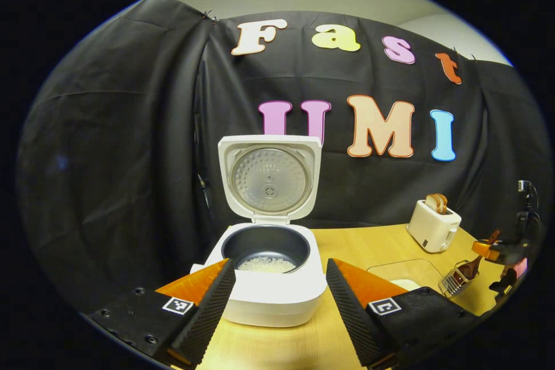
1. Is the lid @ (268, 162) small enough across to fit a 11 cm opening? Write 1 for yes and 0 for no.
0
